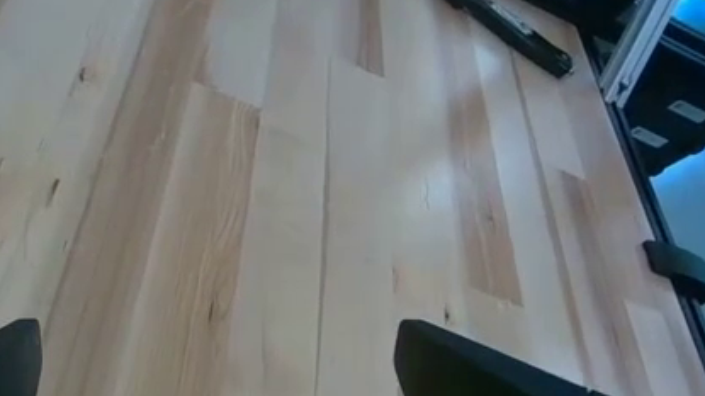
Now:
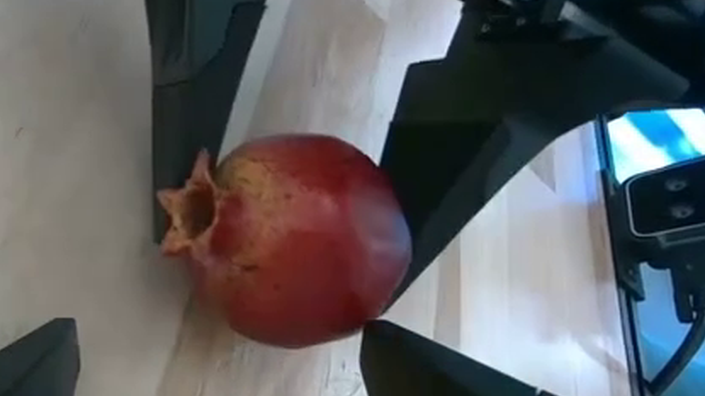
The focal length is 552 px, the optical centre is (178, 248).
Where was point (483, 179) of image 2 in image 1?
moved
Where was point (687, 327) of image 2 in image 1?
out of view
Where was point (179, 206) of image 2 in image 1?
out of view
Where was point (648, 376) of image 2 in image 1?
out of view
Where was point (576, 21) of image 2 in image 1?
out of view
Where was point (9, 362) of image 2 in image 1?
on the gripper
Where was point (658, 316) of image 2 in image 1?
out of view
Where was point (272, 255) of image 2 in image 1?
out of view
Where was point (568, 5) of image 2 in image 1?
out of view
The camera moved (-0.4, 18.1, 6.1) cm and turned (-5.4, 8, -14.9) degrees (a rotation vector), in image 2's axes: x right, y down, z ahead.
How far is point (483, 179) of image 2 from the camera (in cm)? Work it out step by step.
Same point in image 1: it moved, so can't triangulate
Depth ≈ 12.7 cm
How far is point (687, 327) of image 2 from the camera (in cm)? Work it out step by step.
Same point in image 1: out of view, so can't triangulate
Depth ≈ 26.6 cm
